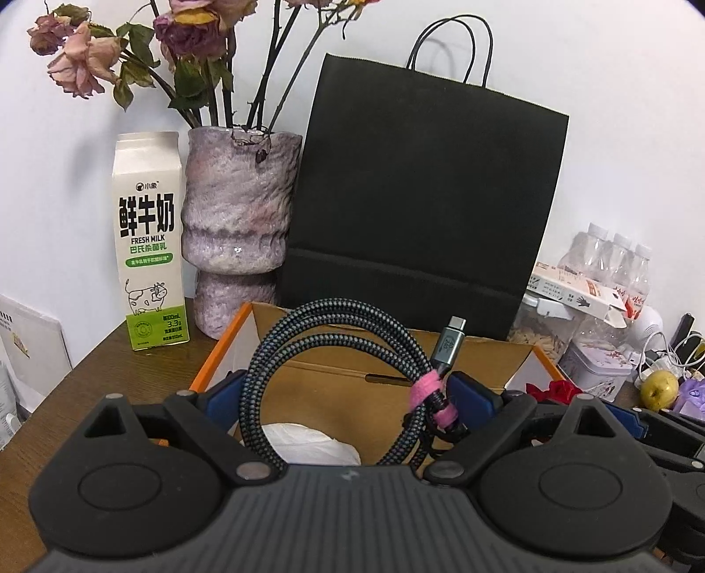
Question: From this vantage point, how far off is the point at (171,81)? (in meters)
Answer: That's 0.276 m.

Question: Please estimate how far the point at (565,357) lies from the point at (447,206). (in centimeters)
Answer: Roughly 28.9 cm.

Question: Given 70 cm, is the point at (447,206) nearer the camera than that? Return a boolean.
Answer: true

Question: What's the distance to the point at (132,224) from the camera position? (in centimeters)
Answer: Approximately 25.8 cm.

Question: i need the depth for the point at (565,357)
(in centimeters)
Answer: Its depth is about 38.7 cm.

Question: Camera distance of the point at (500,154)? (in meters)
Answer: The depth is 0.265 m.

